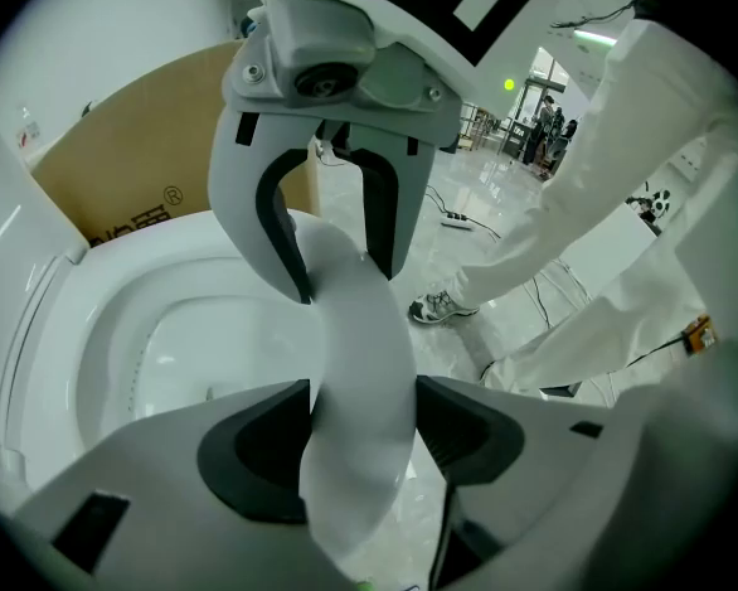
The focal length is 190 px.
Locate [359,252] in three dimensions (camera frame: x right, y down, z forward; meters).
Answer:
(-0.006, -0.027, 0.119)

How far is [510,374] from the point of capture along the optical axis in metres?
0.38

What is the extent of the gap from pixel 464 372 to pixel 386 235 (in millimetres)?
595

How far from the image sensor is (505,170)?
84.64 inches

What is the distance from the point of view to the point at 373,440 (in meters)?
0.07

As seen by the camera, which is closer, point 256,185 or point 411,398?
point 256,185

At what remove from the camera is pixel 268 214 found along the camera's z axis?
0.07 m

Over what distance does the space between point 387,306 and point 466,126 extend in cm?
407.0

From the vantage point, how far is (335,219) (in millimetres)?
903

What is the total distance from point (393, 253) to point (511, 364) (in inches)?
18.53

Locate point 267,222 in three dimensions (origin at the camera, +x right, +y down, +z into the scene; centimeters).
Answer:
(-4.4, -3.2, 7.4)

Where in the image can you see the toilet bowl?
(144, 344)

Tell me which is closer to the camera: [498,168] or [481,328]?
[481,328]

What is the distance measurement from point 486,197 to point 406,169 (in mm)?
1817

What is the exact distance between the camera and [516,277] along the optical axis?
413 mm

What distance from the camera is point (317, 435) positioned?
7.8cm

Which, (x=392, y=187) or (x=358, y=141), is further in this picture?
(x=392, y=187)

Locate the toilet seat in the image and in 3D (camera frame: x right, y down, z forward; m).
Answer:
(364, 344), at (-0.002, 0.026, 0.098)

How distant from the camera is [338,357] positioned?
0.316 feet
